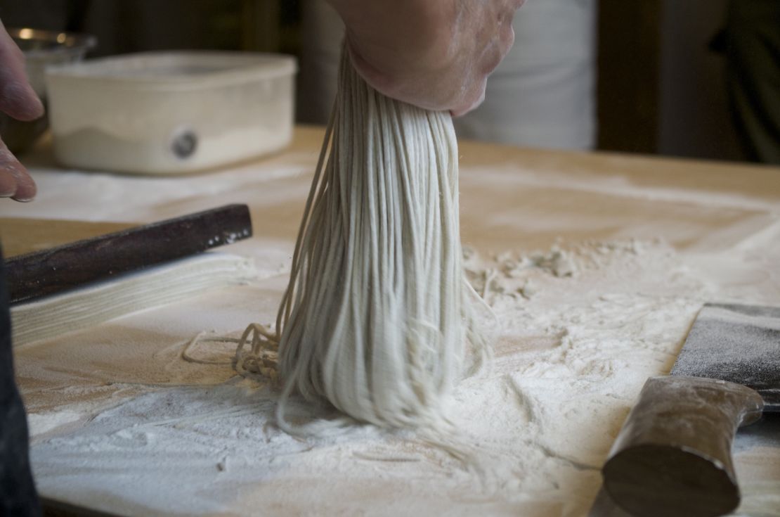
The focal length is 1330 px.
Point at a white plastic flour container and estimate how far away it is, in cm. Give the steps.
Pixel: (170, 110)
Opposite edges: (50, 119), (291, 100)
Apparent size = sqrt((291 - 50)^2 + (119 - 100)^2) = 242 px
Actual size: about 24.9 cm
Distance = focal length * actual size / apparent size = 1330 * 24.9 / 242 = 136.8 cm
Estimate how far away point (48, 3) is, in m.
1.776
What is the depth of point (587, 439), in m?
0.832
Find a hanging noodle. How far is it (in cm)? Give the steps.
Pixel: (377, 267)
Opposite edges: (365, 420), (390, 98)
Apparent size = sqrt((390 - 365)^2 + (420 - 98)^2) = 323 px
Actual size: about 20.2 cm
Distance = focal length * actual size / apparent size = 1330 * 20.2 / 323 = 83.2 cm
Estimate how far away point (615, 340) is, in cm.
95.6
